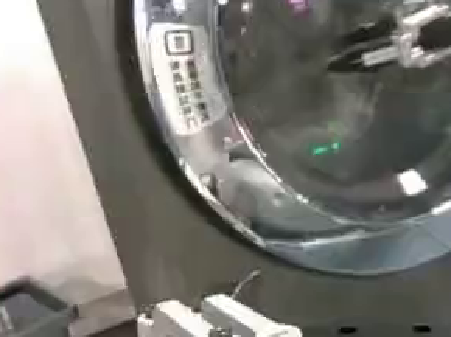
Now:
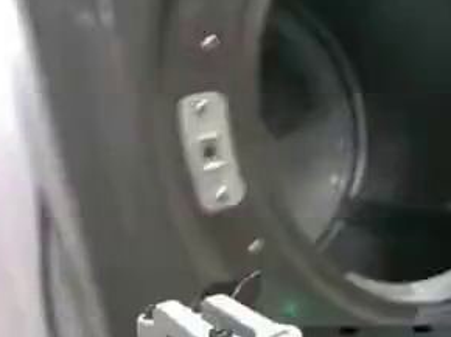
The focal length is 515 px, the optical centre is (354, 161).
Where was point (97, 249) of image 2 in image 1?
[91, 150]
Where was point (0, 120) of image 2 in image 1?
hidden
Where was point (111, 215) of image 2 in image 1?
[98, 128]
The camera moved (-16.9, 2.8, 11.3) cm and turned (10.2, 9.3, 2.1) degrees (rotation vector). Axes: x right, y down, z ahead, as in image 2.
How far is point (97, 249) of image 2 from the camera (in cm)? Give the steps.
In image 1: (91, 150)
Lens distortion: small
Corrected for the turn = (91, 150) rotated by (-10.2, -9.3, -2.1) degrees = (-29, 259)
Parallax in x = -29 - 97 = -126 px
Pixels from centre = -29 - 354 = -383 px
Depth = (focal length · move right - pixels from centre · move ahead) / parallax = (515 · (-16.9) - (-383) · 11.3) / (-126) = (-8703.5 - (-4327.9)) / (-126) = -4375.6 / (-126) = 34.7 cm
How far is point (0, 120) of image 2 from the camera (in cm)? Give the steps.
In image 1: hidden, so can't triangulate
Depth by eye ≈ 99.6 cm
